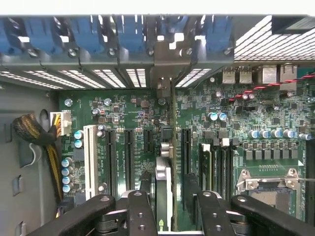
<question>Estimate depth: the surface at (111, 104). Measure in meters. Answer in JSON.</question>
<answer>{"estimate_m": 0.211}</answer>
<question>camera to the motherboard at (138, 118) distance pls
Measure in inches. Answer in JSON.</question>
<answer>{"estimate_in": 8.4}</answer>
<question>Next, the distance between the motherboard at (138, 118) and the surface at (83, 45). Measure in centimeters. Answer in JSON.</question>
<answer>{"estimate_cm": 12.6}</answer>
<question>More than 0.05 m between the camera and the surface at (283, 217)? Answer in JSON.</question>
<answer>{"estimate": true}</answer>
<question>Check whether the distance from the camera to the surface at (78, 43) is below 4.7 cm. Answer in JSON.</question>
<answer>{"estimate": false}</answer>
